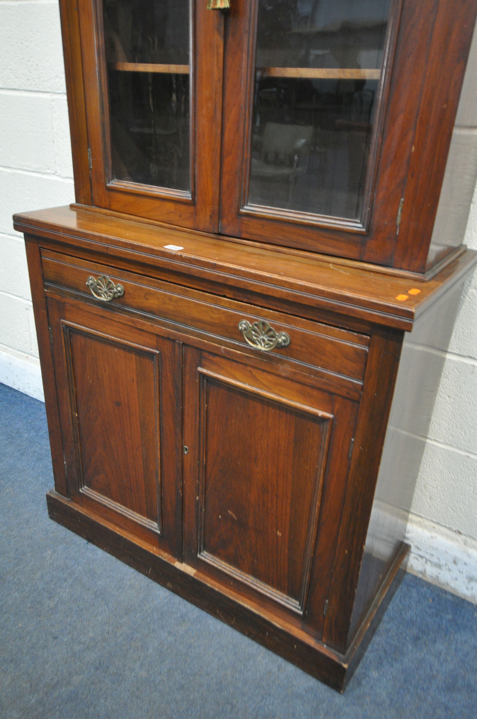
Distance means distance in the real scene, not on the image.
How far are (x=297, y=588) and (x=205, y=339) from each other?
61cm

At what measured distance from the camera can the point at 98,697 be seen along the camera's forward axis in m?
1.15

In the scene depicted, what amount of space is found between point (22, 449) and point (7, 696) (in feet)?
3.07

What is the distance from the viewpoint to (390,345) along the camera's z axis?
34.2 inches

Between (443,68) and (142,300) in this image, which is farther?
(142,300)

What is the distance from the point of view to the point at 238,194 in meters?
1.10

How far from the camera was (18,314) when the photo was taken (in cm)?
213

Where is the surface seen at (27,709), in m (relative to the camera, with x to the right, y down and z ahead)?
(-0.46, 0.76, 1.12)

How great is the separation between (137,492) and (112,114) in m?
0.96

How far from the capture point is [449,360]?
131 cm

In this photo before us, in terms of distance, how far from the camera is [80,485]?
60.2 inches

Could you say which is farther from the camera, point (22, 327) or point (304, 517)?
point (22, 327)

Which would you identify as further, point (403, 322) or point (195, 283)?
point (195, 283)

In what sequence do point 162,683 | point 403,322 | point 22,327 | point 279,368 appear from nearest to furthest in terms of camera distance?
1. point 403,322
2. point 279,368
3. point 162,683
4. point 22,327

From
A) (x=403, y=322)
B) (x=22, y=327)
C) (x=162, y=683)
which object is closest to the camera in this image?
(x=403, y=322)

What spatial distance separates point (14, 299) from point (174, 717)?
1.62 m

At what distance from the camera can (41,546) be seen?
5.03 feet

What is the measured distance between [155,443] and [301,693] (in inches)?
26.1

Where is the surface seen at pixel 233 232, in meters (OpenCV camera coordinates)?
(-0.01, -0.28, 1.14)

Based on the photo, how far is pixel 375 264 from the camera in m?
0.99

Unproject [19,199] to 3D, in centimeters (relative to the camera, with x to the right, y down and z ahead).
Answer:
(-81, -59, 192)

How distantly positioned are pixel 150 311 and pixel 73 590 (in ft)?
2.65

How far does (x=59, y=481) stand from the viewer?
157 cm
